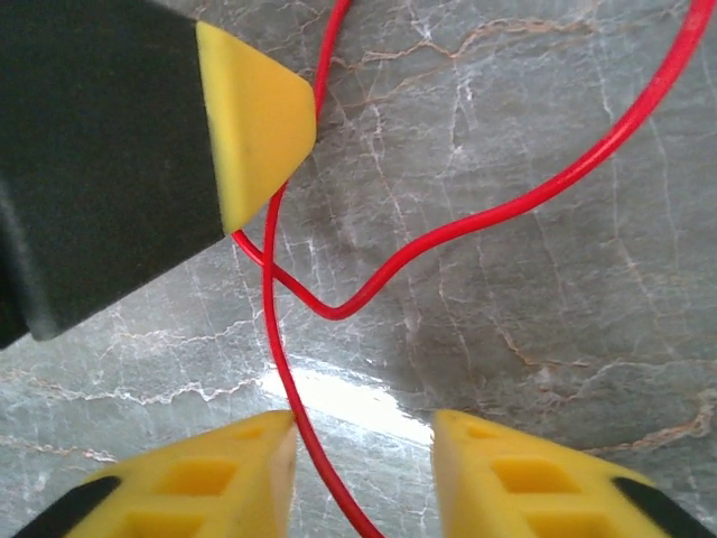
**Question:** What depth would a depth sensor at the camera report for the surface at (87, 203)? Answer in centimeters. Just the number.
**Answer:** 6.0

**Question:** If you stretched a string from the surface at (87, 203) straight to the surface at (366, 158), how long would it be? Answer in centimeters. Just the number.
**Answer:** 7.3

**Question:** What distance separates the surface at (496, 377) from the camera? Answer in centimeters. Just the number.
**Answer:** 11.1

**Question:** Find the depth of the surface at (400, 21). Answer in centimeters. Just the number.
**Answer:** 11.2

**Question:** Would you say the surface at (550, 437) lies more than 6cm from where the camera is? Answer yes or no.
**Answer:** yes

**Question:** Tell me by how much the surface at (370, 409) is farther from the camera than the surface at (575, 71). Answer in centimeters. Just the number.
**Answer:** 2.5

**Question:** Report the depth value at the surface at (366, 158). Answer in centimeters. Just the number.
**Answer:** 11.9

